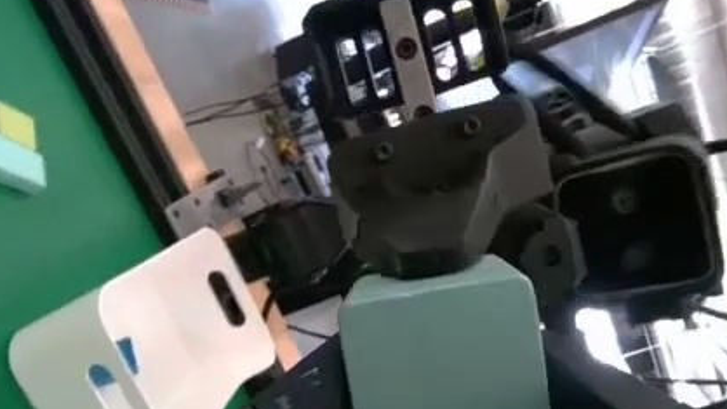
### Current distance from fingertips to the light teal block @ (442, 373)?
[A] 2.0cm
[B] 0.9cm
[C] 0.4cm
[A] 2.0cm

